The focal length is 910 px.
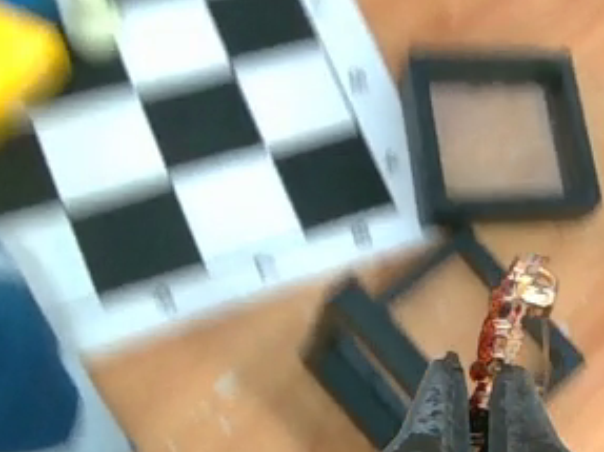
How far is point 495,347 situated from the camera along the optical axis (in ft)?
0.45

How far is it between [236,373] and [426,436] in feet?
0.72

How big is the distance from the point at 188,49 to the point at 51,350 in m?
0.14

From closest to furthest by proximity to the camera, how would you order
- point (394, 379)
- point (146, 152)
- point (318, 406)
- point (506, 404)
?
point (506, 404), point (394, 379), point (318, 406), point (146, 152)

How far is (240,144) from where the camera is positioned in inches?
13.89

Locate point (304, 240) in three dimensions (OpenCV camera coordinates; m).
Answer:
(0.002, 0.006, 0.340)

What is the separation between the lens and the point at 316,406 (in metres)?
0.32

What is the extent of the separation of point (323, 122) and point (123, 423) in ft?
0.43

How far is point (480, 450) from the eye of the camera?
108 millimetres

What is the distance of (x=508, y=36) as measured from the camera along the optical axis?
384 millimetres

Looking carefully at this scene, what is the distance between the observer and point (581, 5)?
0.40 m

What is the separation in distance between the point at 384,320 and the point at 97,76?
6.36 inches

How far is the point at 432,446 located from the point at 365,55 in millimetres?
286

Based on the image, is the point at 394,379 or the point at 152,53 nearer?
the point at 394,379

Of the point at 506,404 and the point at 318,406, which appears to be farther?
the point at 318,406

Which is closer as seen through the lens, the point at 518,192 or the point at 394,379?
the point at 394,379

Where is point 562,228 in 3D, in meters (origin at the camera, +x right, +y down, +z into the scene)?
(0.104, 0.000, 0.352)

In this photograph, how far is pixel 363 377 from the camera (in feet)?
1.01

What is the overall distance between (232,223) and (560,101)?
14.0cm

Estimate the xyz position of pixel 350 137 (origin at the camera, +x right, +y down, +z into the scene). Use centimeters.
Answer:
(2.0, -3.4, 35.8)

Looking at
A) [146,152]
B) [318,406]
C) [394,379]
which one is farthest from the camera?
[146,152]

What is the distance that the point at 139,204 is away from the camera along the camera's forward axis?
13.40 inches

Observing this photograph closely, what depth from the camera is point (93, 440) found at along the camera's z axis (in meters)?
0.29
